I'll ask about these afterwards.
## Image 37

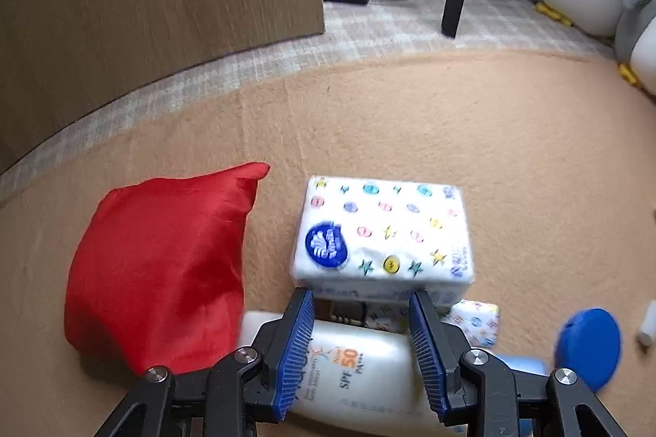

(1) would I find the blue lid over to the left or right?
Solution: right
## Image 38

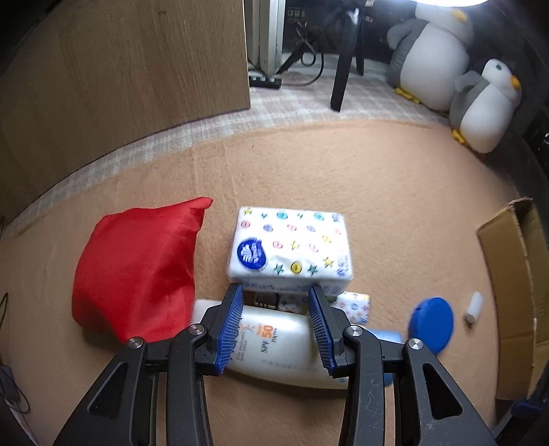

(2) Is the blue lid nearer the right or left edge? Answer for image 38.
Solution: right
